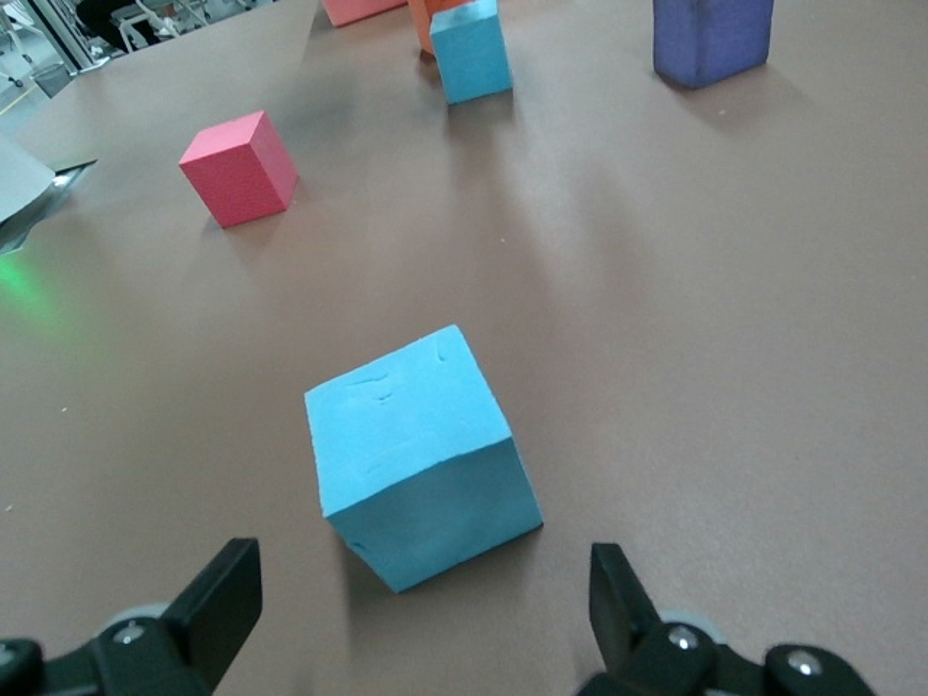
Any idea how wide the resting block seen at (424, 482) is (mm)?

about 63 millimetres

